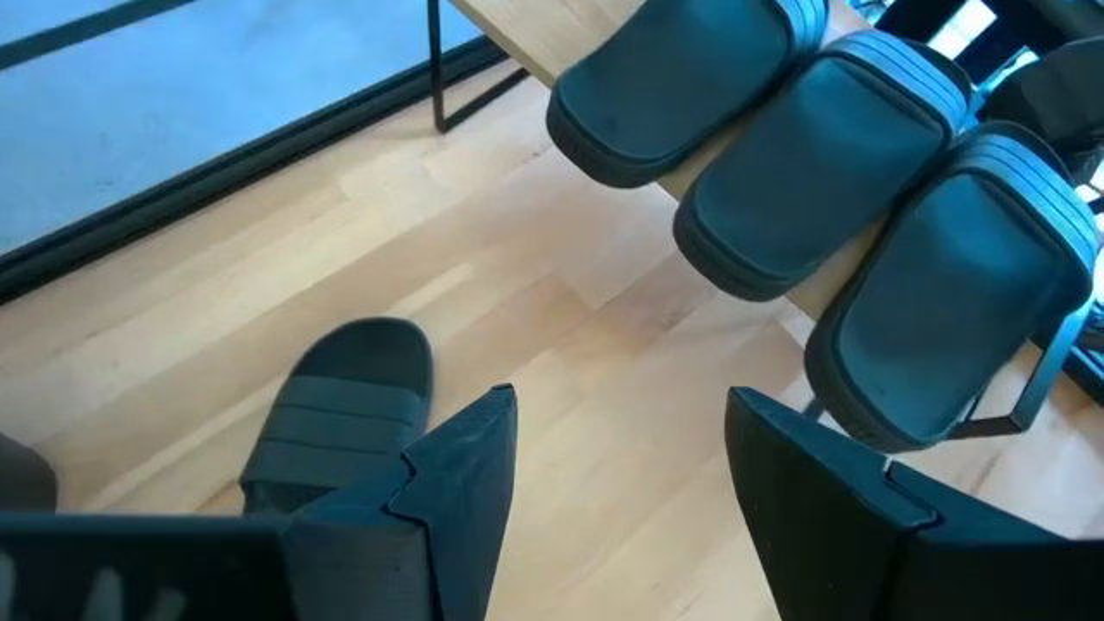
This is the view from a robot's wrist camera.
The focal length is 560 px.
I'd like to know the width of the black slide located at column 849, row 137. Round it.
3 inches

